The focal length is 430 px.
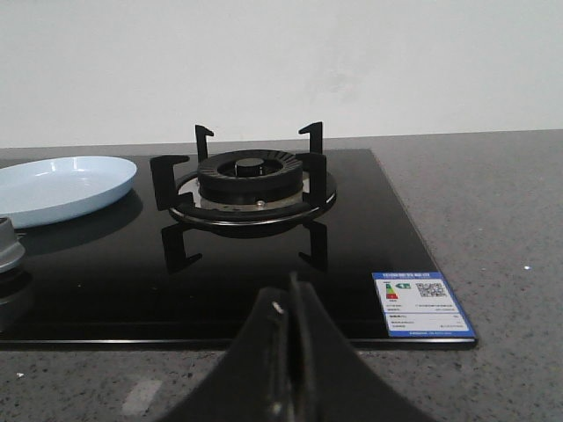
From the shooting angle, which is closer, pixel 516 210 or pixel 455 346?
pixel 455 346

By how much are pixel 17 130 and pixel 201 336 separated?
2.172ft

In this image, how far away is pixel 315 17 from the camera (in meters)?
0.651

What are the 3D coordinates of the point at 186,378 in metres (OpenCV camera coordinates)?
(-0.048, 0.091, 0.224)

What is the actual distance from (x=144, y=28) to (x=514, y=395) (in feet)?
2.174

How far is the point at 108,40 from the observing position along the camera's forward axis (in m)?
0.677

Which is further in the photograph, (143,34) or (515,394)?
(143,34)

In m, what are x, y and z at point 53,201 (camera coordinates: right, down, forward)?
(-0.235, 0.001, 0.456)

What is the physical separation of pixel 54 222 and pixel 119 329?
18.2 cm

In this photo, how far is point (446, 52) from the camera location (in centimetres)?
66.4

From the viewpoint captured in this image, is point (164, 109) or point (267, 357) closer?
point (267, 357)

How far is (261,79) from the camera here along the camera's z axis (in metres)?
0.691

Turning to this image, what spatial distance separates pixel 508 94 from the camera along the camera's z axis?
0.686 meters

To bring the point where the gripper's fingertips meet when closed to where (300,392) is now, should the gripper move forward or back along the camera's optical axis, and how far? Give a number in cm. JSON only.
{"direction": "back", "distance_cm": 3.4}

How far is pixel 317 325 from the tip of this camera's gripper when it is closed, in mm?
28

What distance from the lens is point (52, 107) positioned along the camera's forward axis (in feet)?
2.370

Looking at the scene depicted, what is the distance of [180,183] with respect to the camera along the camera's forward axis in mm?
465

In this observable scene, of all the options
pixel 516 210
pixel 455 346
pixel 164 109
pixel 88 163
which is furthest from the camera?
pixel 164 109

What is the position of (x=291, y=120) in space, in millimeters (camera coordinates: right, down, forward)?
(21, -132, 716)

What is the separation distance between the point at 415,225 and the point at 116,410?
0.868 feet

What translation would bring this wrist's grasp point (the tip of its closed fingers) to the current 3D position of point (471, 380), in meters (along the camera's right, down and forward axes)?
(0.092, 0.056, 0.098)

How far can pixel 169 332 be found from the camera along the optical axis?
253 mm

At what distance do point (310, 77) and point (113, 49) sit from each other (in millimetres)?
310

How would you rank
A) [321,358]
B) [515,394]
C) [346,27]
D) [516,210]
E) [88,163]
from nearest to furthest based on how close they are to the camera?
[321,358], [515,394], [516,210], [88,163], [346,27]

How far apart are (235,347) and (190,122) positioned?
67.5 centimetres

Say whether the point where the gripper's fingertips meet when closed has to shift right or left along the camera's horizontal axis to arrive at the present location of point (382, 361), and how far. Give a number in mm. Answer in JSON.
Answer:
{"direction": "right", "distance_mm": 51}

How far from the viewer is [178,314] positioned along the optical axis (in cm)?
26.8
